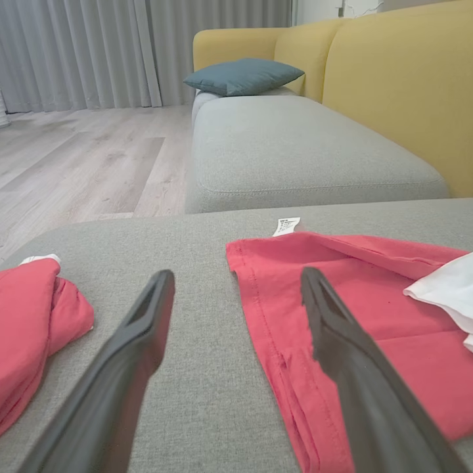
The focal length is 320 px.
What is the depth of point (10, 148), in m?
2.194
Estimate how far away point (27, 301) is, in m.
0.259
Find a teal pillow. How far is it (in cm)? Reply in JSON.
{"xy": [249, 76], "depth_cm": 157.6}
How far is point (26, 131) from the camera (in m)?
2.647
